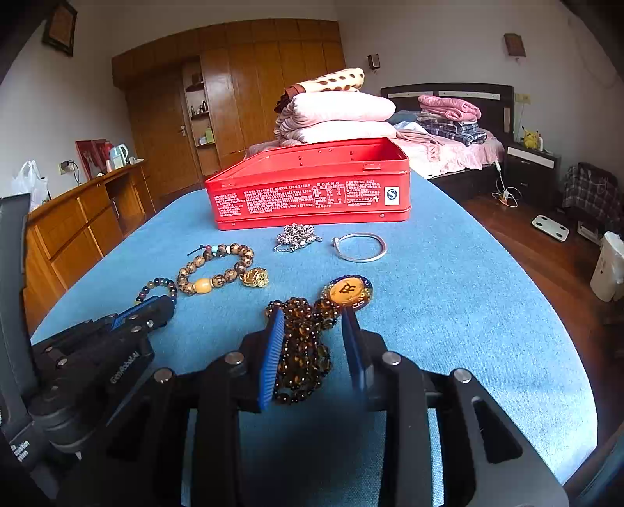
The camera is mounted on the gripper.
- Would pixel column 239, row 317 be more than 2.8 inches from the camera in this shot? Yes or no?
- Yes
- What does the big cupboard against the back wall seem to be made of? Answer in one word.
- Wood
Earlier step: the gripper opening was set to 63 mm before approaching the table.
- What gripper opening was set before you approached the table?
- 63 mm
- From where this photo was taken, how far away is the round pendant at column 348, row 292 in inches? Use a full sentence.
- Judging by eye, the round pendant at column 348, row 292 is 6 inches from the camera.
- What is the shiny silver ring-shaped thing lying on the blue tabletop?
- It looks like a plain silver bangle.
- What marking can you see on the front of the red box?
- It has lines of small white printed text, with a square code near the right end.
